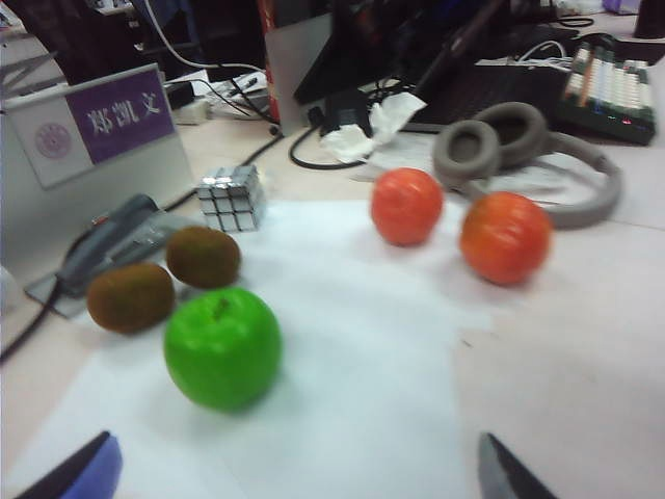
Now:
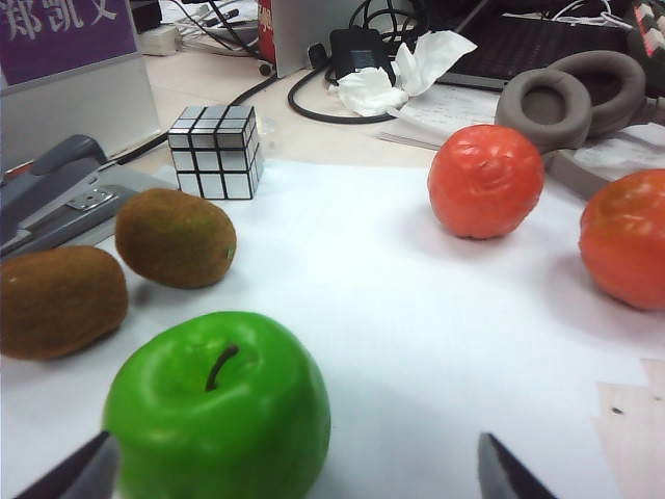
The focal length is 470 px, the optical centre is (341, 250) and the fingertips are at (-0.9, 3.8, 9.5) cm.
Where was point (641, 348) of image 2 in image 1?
[494, 308]
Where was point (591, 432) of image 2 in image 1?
[447, 356]
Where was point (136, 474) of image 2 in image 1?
[181, 363]
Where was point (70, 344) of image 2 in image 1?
[142, 320]
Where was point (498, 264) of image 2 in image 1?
[414, 261]
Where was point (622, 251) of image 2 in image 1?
[479, 247]
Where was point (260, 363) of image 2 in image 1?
[240, 308]
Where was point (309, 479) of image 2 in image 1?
[269, 373]
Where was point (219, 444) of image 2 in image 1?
[219, 345]
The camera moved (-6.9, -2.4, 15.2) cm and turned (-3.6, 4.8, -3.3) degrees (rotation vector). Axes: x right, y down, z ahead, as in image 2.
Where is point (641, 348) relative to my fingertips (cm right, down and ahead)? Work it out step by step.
Match in image 1: (494, 308)
Lens distortion: small
Without the rotation = (494, 308) rotated by (3.6, -4.8, 3.3) degrees = (448, 285)
Shift in x = 448 - 641 = -193 px
Pixels from centre = 448 - 341 = 107 px
Depth = (focal length * move right - pixels from centre * move ahead) / shift = (470 * (-6.9) - 107 * 15.2) / (-193) = (-3243 - 1626.4) / (-193) = -4869.4 / (-193) = 25.2 cm
Right of the camera = (x - centre x) * depth / focal length = (641 - 341) * 25.2 / 470 = 16.1 cm
Down from the camera = (y - centre y) * depth / focal length = (348 - 250) * 25.2 / 470 = 5.3 cm
Offset = (right, down, depth) - fingertips = (16.1, 5.3, 25.2) - (-0.9, 3.8, 9.5) = (17.0, 1.5, 15.7) cm
If I closed now, would that point be between the fingertips? no
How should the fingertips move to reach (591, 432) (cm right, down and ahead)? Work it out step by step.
Match in image 1: (447, 356)
Lens distortion: small
Without the rotation = (447, 356) rotated by (3.6, -4.8, 3.3) degrees = (400, 329)
Shift in x = 400 - 591 = -191 px
Pixels from centre = 400 - 341 = 59 px
Depth = (focal length * move right - pixels from centre * move ahead) / shift = (470 * (-6.9) - 59 * 15.2) / (-191) = (-3243 - 896.8) / (-191) = -4139.8 / (-191) = 21.7 cm
Right of the camera = (x - centre x) * depth / focal length = (591 - 341) * 21.7 / 470 = 11.5 cm
Down from the camera = (y - centre y) * depth / focal length = (432 - 250) * 21.7 / 470 = 8.4 cm
Offset = (right, down, depth) - fingertips = (11.5, 8.4, 21.7) - (-0.9, 3.8, 9.5) = (12.4, 4.6, 12.2) cm
If I closed now, would that point be between the fingertips? no
